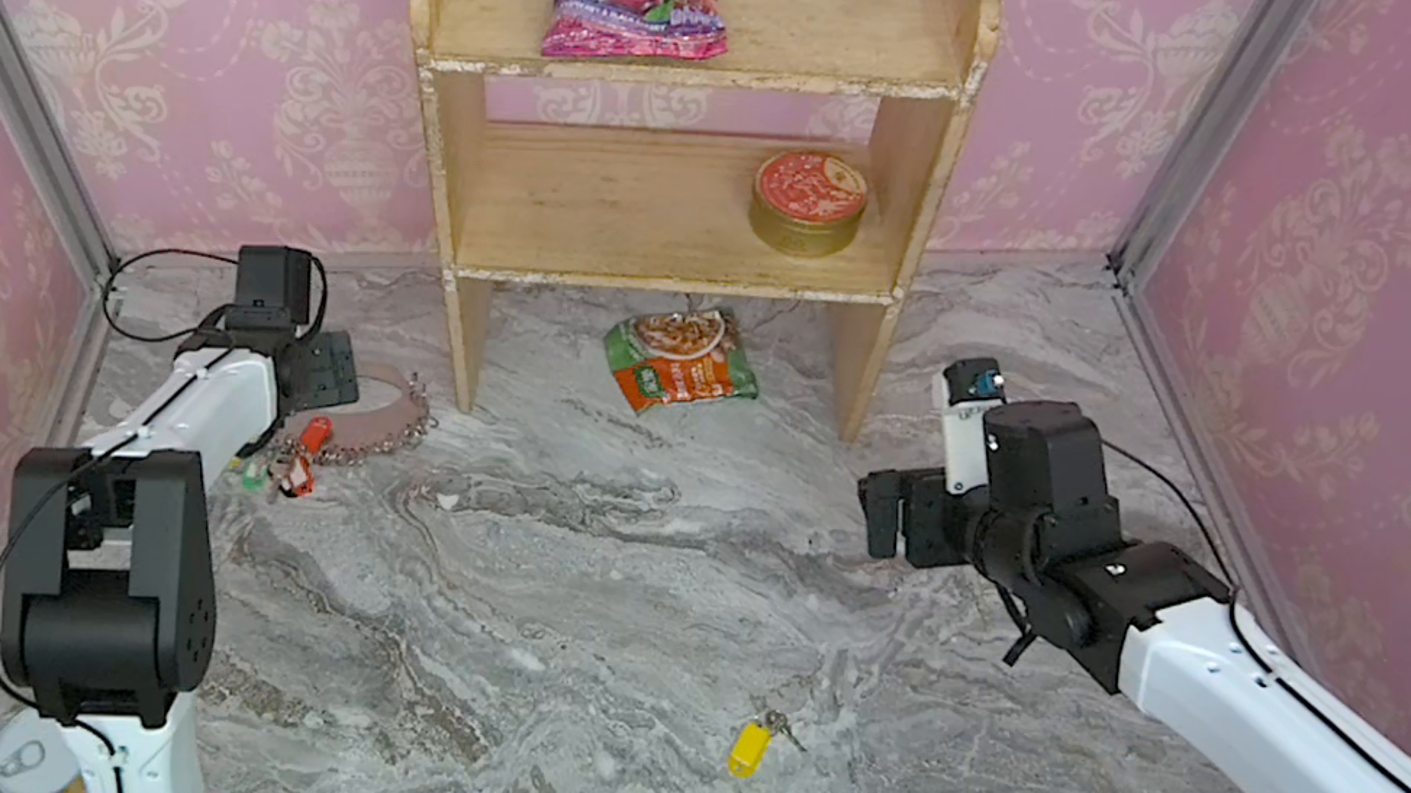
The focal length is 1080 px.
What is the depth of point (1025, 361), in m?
1.146
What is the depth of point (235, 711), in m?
0.899
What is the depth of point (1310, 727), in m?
0.493
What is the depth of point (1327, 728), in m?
0.492
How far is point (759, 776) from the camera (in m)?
0.862
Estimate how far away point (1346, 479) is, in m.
0.938
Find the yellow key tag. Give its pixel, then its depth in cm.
(751, 745), 87.7 cm
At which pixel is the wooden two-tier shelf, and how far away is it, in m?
(869, 44), 0.781 m
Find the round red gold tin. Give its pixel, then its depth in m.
(802, 205), 0.929 m
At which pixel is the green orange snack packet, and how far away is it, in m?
(657, 357), 1.128 m
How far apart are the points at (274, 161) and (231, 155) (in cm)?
4.7
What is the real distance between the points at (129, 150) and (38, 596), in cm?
73.0
